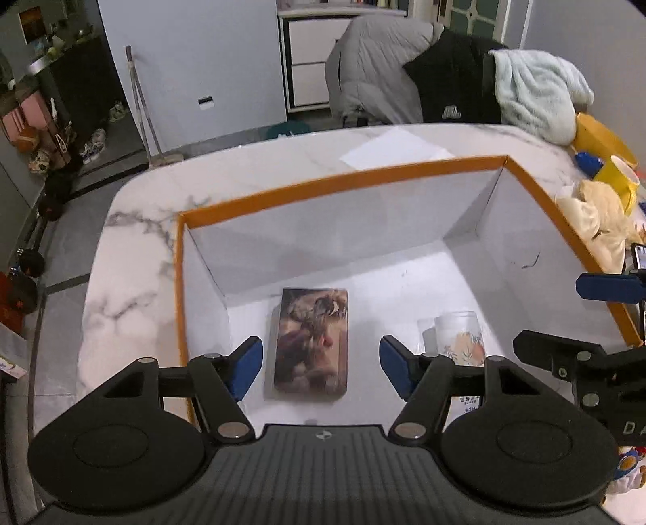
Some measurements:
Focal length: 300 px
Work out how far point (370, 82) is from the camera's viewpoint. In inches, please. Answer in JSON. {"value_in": 28.9}
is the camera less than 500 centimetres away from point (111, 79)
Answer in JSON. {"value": true}
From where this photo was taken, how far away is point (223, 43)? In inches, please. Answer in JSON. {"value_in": 47.1}
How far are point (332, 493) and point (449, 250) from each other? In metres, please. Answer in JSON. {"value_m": 0.308}
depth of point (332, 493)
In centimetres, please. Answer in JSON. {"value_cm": 4.3}
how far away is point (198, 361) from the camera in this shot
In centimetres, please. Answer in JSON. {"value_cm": 9.5}
